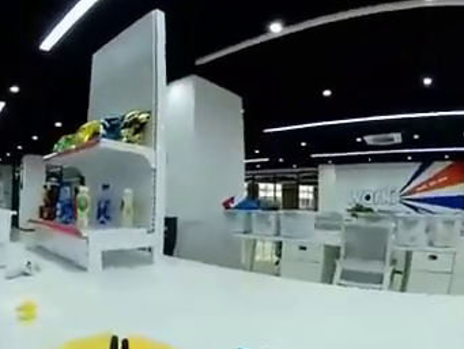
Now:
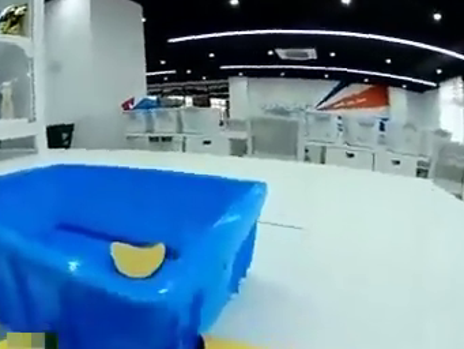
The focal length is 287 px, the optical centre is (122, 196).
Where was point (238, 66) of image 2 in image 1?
[328, 154]
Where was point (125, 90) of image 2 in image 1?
[226, 189]
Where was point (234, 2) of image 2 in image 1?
[327, 93]
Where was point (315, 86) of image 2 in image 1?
[399, 169]
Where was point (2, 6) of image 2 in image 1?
[124, 108]
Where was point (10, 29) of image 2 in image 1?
[134, 137]
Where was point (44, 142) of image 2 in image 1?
[160, 252]
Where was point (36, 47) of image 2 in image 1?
[158, 157]
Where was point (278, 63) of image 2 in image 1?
[365, 149]
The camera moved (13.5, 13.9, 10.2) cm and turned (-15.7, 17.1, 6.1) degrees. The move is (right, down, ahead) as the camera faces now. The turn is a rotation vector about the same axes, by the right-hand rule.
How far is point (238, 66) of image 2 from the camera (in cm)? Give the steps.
Same point in image 1: (328, 154)
Lens distortion: too large to triangulate
Depth by eye ~ 530.6 cm
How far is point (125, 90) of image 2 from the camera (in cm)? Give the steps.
Same point in image 1: (226, 189)
Lens distortion: too large to triangulate
Depth by eye ~ 329.5 cm
